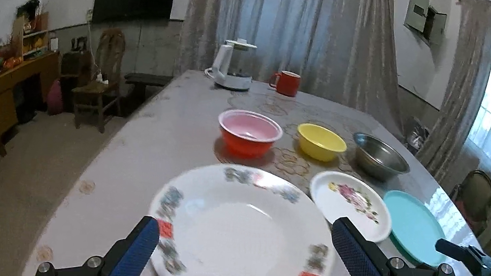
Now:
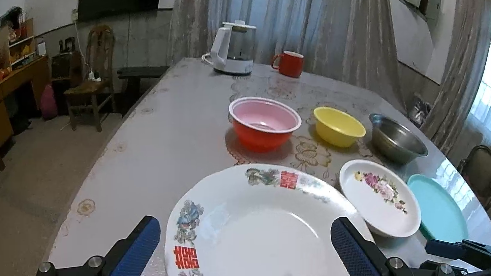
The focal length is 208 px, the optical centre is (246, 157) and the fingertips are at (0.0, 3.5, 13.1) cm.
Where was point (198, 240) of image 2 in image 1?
[176, 218]
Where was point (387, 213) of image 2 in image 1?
[357, 221]
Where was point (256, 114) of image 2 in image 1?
[242, 124]
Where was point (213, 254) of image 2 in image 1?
[188, 232]
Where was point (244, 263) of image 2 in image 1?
[213, 244]
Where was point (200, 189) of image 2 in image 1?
[183, 179]
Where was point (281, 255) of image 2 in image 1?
[246, 241]
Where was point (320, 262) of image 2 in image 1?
[281, 252]
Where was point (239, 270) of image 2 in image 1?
[207, 249]
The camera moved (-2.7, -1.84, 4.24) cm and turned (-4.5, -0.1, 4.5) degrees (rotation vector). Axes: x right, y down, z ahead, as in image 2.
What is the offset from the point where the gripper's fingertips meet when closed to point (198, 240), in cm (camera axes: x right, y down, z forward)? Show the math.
Same point in image 1: (176, 218)
Lens distortion: small
With the camera's turn undone = (176, 218) rotated by (4.5, 0.1, -4.5) degrees = (182, 206)
Shift in y = 206 - 240 = -34 px
Pixels from centre = 206 - 157 = 49 px
Depth = (focal length · move down - pixels from centre · move ahead) / shift = (208 · (-1.84) - 49 · 4.24) / (-34) = (-382.72 - 207.76) / (-34) = -590.48 / (-34) = 17.4 cm
Right of the camera ≈ -4.3 cm
Down from the camera ≈ 7.5 cm
From the fingertips = (right, down, depth) - fingertips = (-4.3, 7.5, 17.4) - (0.0, 3.5, 13.1) = (-4.3, 4.0, 4.3) cm
Would closing now pinch that exact spot? no
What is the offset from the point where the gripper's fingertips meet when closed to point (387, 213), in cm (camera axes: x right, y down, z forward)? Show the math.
Same point in image 1: (357, 221)
Lens distortion: too large to triangulate
Depth by eye ≈ 24.6 cm
Right of the camera ≈ 20.9 cm
Down from the camera ≈ 8.3 cm
From the fingertips = (right, down, depth) - fingertips = (20.9, 8.3, 24.6) - (0.0, 3.5, 13.1) = (20.9, 4.8, 11.5) cm
Would closing now pinch that exact spot? no
